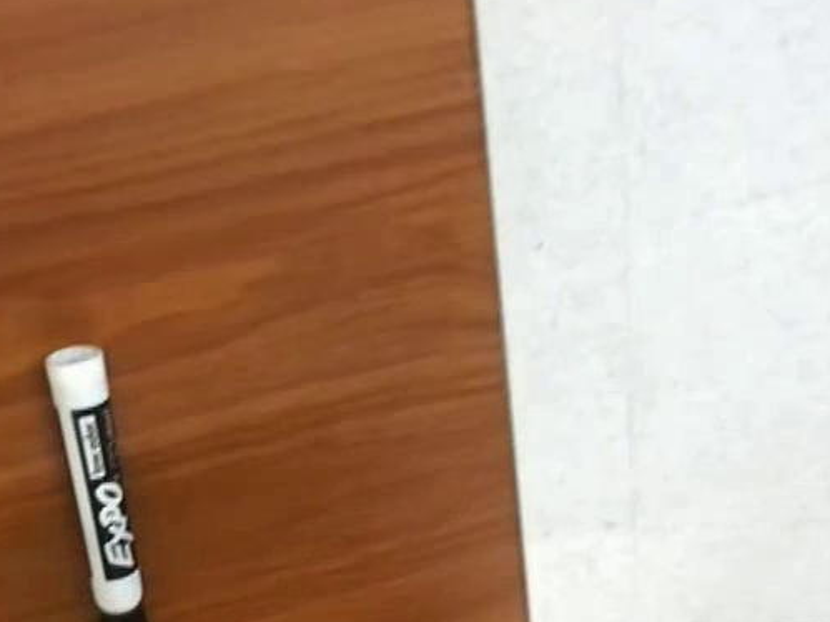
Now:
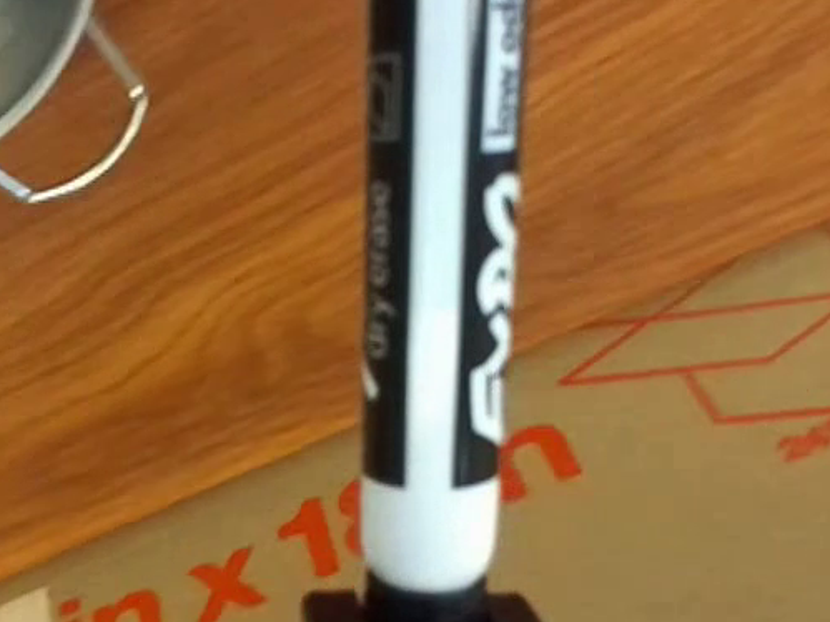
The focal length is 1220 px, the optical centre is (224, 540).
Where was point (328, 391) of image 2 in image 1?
out of view
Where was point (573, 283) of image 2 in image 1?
out of view
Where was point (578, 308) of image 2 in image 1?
out of view
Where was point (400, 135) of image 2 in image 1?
moved
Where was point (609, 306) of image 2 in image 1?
out of view
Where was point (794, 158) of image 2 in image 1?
out of view
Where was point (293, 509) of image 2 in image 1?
out of view
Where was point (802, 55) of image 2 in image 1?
out of view
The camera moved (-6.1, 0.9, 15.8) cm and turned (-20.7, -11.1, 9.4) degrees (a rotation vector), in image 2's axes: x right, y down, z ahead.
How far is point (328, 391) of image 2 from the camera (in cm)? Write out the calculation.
In image 1: out of view, so can't triangulate
Depth ≈ 34.3 cm
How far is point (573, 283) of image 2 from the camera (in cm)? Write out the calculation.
In image 1: out of view, so can't triangulate
Depth ≈ 32.6 cm
